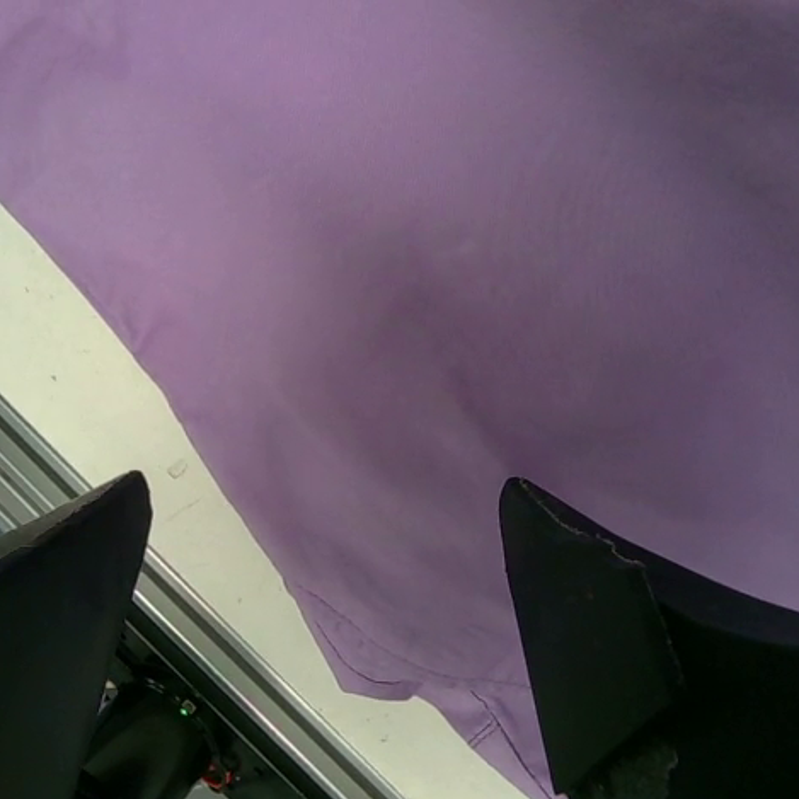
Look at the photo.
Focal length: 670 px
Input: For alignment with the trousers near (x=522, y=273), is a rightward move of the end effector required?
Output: Yep.
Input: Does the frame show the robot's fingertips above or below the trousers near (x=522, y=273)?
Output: Below.
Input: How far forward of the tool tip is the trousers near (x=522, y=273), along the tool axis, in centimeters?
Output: 3.6
